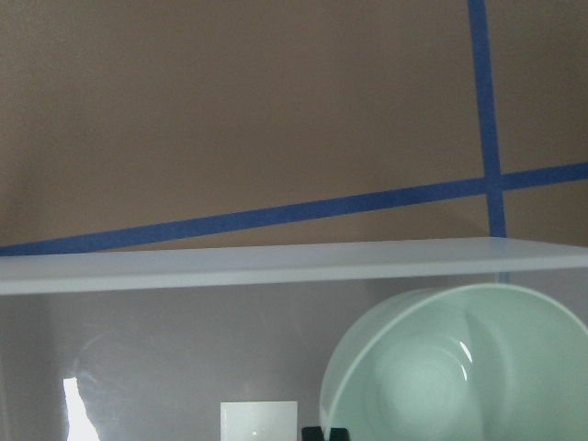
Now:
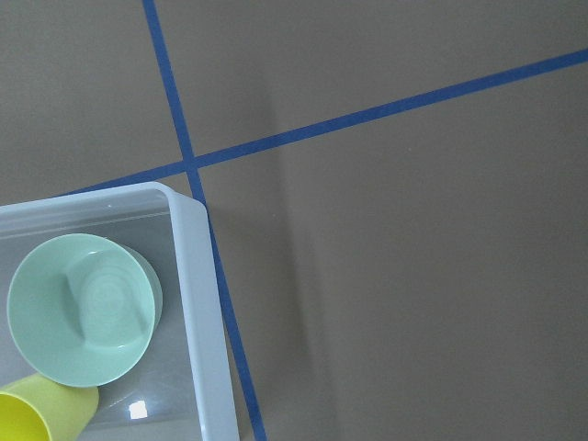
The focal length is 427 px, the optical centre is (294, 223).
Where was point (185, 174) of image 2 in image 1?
[484, 196]
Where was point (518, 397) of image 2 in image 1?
out of view
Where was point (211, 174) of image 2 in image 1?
[519, 202]
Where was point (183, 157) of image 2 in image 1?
[485, 173]
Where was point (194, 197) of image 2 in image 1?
[490, 231]
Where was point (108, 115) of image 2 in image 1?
[384, 94]
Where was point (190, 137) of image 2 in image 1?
[500, 145]
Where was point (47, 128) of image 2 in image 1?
[283, 99]
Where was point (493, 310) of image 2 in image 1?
out of view
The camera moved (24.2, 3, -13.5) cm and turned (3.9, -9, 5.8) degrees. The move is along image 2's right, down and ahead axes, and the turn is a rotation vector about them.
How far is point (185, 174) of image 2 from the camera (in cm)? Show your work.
Match in image 1: (484, 196)
Lens distortion: small
Corrected for the turn = (484, 196) rotated by (-3.9, 9, -5.8) degrees = (567, 200)
Disparity in x = 567 - 185 = 382 px
Pixels from centre = 567 - 294 = 273 px
Depth = (focal length * move right - pixels from centre * move ahead) / disparity = (427 * 24.2 - 273 * (-13.5)) / 382 = (10333.4 - (-3685.5)) / 382 = 14018.9 / 382 = 36.7 cm
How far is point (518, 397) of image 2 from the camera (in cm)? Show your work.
Match in image 1: out of view, so can't triangulate
Estimated depth ≈ 35.2 cm
